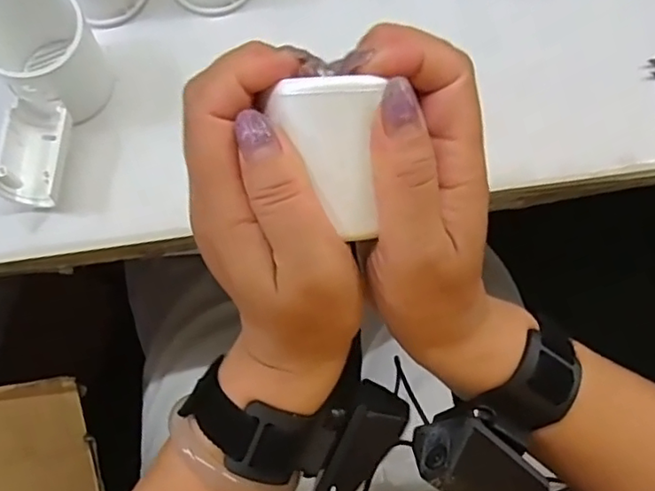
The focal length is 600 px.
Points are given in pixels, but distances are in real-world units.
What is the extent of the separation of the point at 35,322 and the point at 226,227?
0.68 meters

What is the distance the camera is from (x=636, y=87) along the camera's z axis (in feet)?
1.28

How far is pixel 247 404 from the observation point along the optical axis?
251 millimetres

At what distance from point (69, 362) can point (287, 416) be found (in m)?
0.64

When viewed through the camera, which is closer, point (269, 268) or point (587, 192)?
point (269, 268)

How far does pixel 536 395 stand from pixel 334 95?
157mm

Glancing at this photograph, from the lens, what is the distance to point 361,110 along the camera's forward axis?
0.714 ft

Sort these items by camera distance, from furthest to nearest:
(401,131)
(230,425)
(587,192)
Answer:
1. (587,192)
2. (230,425)
3. (401,131)

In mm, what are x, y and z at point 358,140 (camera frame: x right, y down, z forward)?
(11, -36, 221)

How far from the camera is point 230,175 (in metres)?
0.22

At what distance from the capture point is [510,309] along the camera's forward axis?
0.904 feet

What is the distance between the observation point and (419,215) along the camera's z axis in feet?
0.71

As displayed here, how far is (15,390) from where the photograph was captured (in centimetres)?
37.6

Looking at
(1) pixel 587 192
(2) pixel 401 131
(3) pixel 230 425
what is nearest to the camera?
(2) pixel 401 131

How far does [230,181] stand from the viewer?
21.7 centimetres

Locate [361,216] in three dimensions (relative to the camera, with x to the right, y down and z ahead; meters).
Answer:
(0.013, -0.009, 0.227)

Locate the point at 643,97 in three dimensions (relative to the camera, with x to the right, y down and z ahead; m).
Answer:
(0.196, -0.089, 0.387)

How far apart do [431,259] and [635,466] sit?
158 millimetres

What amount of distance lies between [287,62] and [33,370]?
72.6 cm

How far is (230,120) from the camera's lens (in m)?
0.22

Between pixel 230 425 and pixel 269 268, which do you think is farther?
pixel 230 425

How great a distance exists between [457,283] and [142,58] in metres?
0.28
